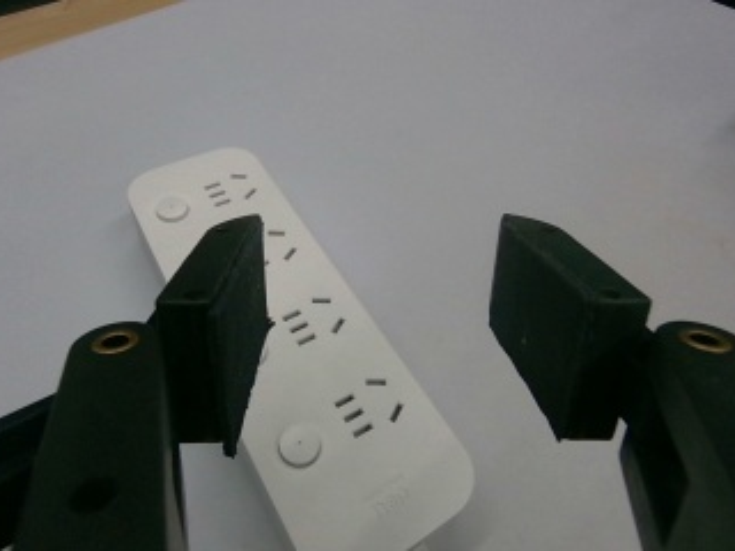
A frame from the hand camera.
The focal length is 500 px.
Operator: Quick check: the round button at <302, 444> wider than 3.6 cm? Write 1 for yes and 0 for no.
Robot: 0
Operator: what's the real distance the round button at <302, 444> to the white power strip at <359, 455>
Robot: 2 cm
Operator: Report the depth value at the round button at <302, 444>.
Robot: 17 cm
